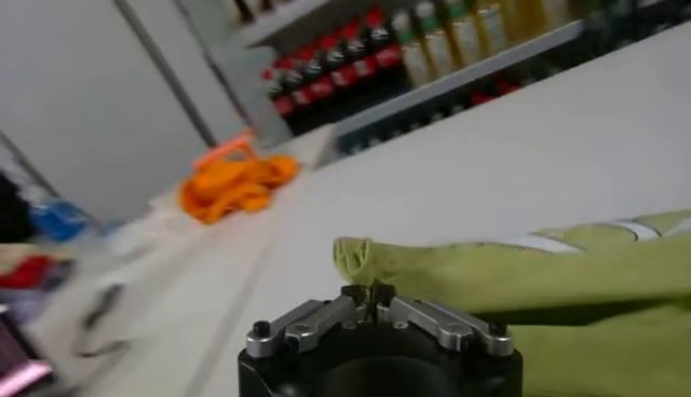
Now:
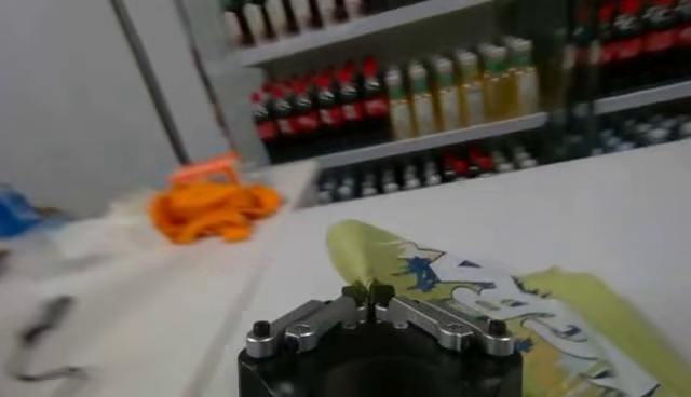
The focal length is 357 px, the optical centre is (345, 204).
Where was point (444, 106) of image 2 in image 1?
[460, 39]
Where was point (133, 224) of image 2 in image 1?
[172, 216]
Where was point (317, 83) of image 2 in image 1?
[325, 47]
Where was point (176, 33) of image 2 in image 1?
[187, 32]
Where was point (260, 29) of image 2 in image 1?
[257, 4]
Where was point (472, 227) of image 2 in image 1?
[489, 147]
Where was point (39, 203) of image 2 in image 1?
[105, 218]
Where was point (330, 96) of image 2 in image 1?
[340, 56]
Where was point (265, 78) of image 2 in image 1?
[273, 55]
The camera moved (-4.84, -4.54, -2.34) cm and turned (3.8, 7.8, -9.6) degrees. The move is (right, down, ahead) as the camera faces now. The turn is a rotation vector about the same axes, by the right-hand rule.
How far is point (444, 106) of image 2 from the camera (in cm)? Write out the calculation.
Same point in image 1: (460, 39)
Lens distortion: small
Corrected for the turn = (460, 39) rotated by (-3.8, -7.8, 9.6) degrees = (428, 88)
Parallax in y = 88 - 106 = -18 px
Pixels from centre = 88 - 204 = -116 px
Depth = (focal length × move down - pixels from centre × move ahead) / parallax = (357 × (-4.54) - (-116) × (-2.34)) / (-18) = (-1620.78 - 271.44) / (-18) = -1892.22 / (-18) = 105.1 cm
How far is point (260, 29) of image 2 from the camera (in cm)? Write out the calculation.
Same point in image 1: (257, 4)
Lens distortion: small
Corrected for the turn = (257, 4) rotated by (-3.8, -7.8, 9.6) degrees = (241, 12)
Parallax in x = 241 - 260 = -19 px
Pixels from centre = 241 - 345 = -104 px
Depth = (focal length × move right - pixels from centre × move ahead) / parallax = (357 × (-4.84) - (-104) × (-2.34)) / (-19) = (-1727.88 - 243.36) / (-19) = -1971.24 / (-19) = 103.7 cm
